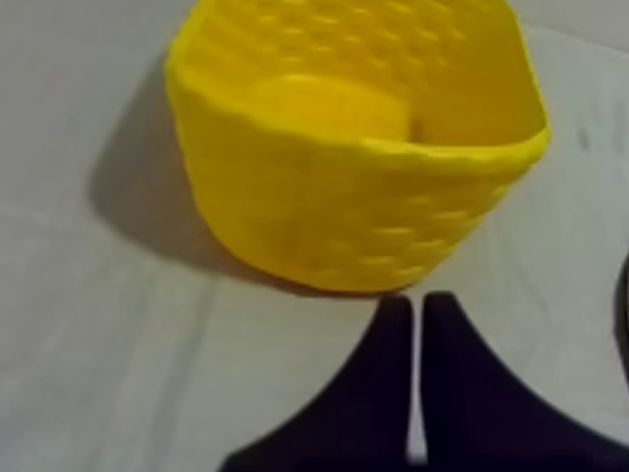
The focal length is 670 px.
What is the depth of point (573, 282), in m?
0.408
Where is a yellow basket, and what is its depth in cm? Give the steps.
Position in the image: (403, 172)
Opposite edges: (169, 58), (520, 175)
Span in pixels = √((520 − 169)² + (175 − 58)²) = 370 px
Real span ≈ 17.1 cm
Distance from the camera = focal length × real span / span in pixels = 670 × 17.1 / 370 = 31.0 cm
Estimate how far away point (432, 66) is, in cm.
48.7
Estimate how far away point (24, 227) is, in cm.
33.1
